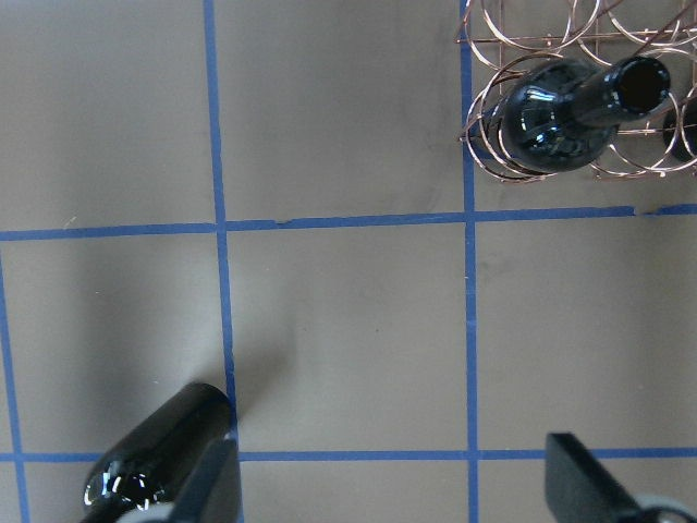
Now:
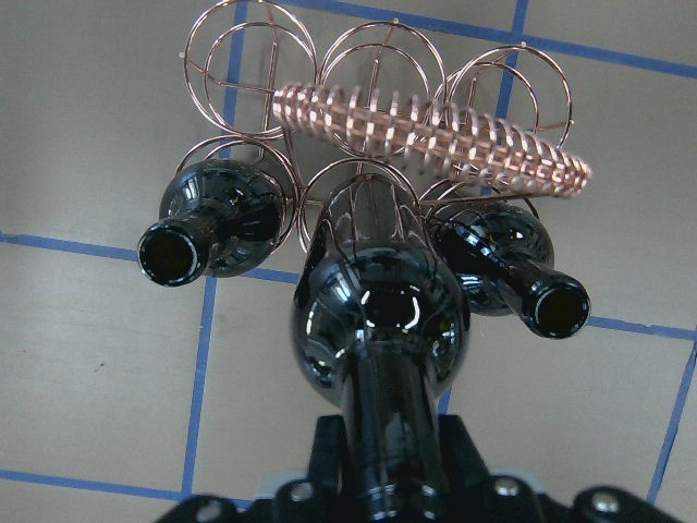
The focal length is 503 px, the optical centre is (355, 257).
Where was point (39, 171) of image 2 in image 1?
[303, 159]
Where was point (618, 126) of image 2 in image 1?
out of view
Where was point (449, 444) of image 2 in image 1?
on the gripper
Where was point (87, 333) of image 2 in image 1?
[361, 303]
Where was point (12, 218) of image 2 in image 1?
[283, 207]
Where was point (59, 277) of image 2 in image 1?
[330, 254]
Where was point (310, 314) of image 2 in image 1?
moved
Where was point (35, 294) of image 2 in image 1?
[310, 274]
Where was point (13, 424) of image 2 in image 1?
[301, 404]
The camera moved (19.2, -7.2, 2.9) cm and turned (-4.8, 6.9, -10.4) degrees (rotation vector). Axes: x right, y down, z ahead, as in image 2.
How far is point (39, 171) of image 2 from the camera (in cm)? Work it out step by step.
Match in image 1: (303, 159)
Lens distortion: small
Corrected for the turn = (303, 159) rotated by (4.8, -6.9, 10.4) degrees = (263, 99)
Parallax in x = 263 - 39 = 224 px
Pixels from centre = 263 - 355 = -92 px
Depth = (focal length * move right - pixels from centre * move ahead) / parallax = (503 * 19.2 - (-92) * 2.9) / 224 = (9657.6 - (-266.8)) / 224 = 9924.4 / 224 = 44.3 cm
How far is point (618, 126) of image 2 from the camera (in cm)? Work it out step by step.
Match in image 1: out of view, so can't triangulate
Depth ~ 45.6 cm
